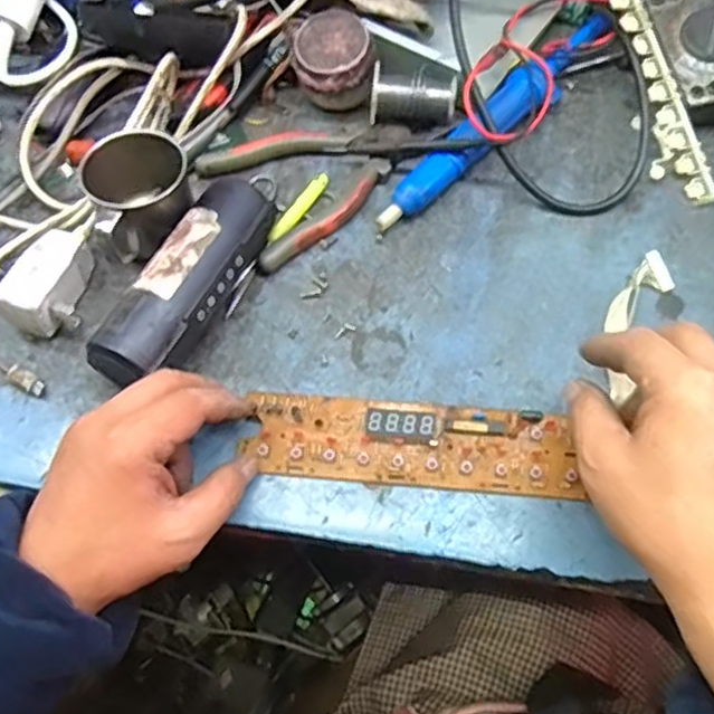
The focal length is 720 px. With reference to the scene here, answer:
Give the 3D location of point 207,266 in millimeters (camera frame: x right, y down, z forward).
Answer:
(-94, -57, 454)

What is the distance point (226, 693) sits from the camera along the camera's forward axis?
3.549ft

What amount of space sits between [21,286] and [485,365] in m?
0.302

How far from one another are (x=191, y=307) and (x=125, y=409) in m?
0.089

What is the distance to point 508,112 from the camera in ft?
1.806

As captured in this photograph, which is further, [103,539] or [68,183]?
[68,183]

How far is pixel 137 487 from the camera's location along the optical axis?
14.11 inches

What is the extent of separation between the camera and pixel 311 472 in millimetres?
432

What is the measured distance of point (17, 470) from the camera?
0.444m

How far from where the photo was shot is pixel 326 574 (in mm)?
1147

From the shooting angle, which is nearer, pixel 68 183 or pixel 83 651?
pixel 83 651

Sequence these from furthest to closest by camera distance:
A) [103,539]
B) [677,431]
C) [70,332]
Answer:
1. [70,332]
2. [103,539]
3. [677,431]

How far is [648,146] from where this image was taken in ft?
1.777

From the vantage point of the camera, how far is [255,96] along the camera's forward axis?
1.916 ft

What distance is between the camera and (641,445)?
0.326 m

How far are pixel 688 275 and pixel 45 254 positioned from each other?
1.439 feet

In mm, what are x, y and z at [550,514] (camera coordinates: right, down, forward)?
(112, 91, 419)

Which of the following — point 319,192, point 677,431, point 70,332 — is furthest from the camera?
point 319,192

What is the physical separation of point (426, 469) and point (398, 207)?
0.195 m

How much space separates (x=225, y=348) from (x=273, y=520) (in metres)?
0.122

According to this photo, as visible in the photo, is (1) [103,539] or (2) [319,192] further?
(2) [319,192]

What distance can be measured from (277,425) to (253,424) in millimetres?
20

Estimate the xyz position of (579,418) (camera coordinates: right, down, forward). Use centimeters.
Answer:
(11.4, 3.1, 36.9)
